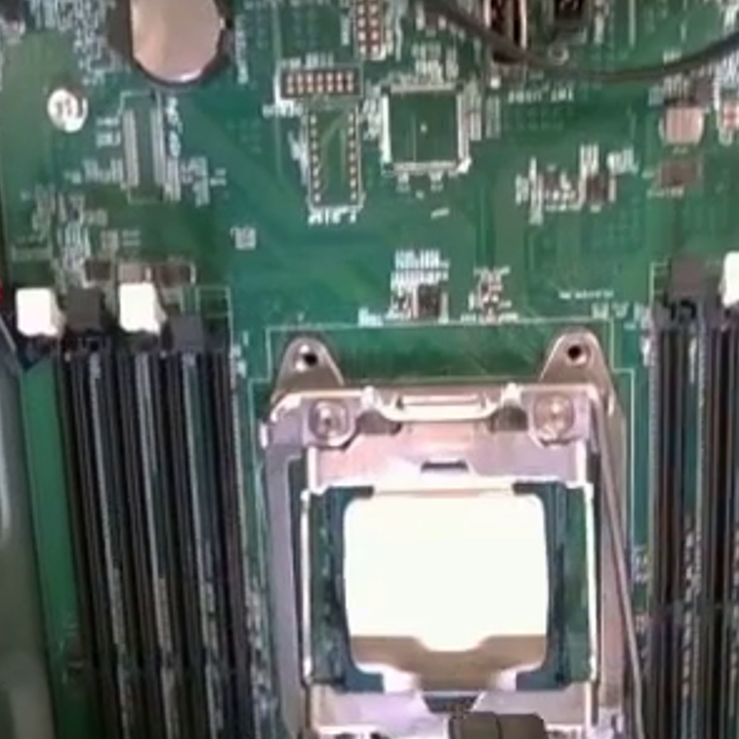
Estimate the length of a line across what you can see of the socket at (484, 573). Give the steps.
Actual span ≈ 7.7 cm
Edges: (272, 588), (626, 564)
Span in the image = √((626 − 272)² + (588 − 564)²) = 355 px
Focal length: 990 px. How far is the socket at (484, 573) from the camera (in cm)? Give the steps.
Depth = focal length × actual span ÷ span in the image = 990 × 7.7 ÷ 355 = 21.5 cm
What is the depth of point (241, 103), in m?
0.20
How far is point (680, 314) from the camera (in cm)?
19.0
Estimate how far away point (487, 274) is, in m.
0.20
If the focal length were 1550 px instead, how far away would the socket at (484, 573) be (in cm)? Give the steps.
Depth = focal length × actual span ÷ span in the image = 1550 × 7.7 ÷ 355 = 33.6 cm
